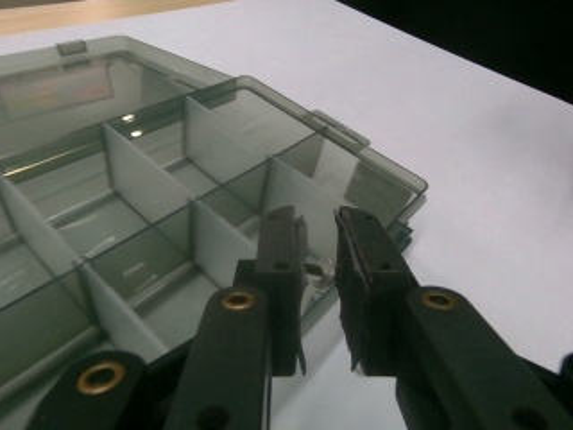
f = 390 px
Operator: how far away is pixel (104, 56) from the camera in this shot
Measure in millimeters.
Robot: 287 millimeters.
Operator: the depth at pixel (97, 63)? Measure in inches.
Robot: Around 10.9 inches.
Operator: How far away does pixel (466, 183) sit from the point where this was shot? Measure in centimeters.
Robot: That's 27.5 centimeters.
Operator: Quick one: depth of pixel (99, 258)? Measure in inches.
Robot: Its depth is about 5.0 inches.
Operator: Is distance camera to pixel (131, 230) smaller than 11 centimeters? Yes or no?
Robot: no
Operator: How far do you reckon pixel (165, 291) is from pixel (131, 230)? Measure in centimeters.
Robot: Roughly 3.9 centimeters.
